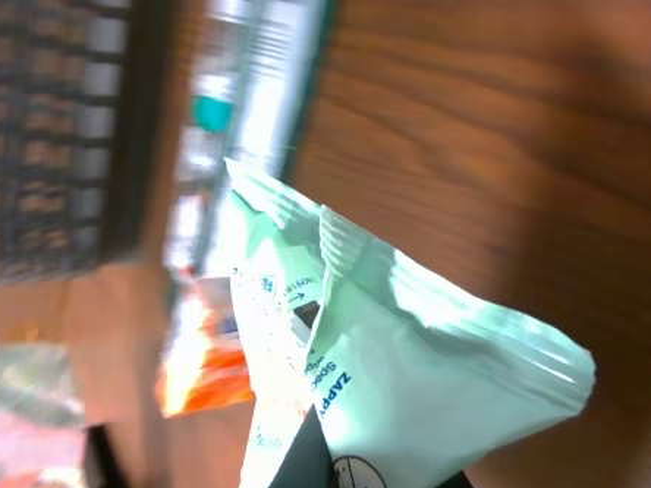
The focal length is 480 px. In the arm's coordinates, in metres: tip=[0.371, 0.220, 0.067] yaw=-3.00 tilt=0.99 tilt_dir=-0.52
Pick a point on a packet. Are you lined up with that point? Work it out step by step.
Packet: pixel (443, 375)
Spot straight below the gripper: (552, 396)
Offset right in the picture: about 0.024 m, after correcting for the viewing angle (in raw pixels, the point is left of the landing spot)
Offset up in the picture: about 0.014 m
Picture right, in the arm's axes = (cos(yaw), sin(yaw)) = (cos(-3.00), sin(-3.00)) = (-0.990, -0.141)
Picture up, in the arm's axes = (-sin(yaw), cos(yaw)) = (0.141, -0.990)
Move = offset right * picture right + offset up * picture up = 0.024 * (-0.990, -0.141) + 0.014 * (0.141, -0.990) = (-0.022, -0.017) m
Target = tip + move = (0.371, 0.220) + (-0.022, -0.017) = (0.349, 0.203) m
Distance to move = sqrt((-0.022)^2 + (-0.017)^2) = 0.028 m
Lined up (within 0.02 m)? 0.028 >= 0.02, so no
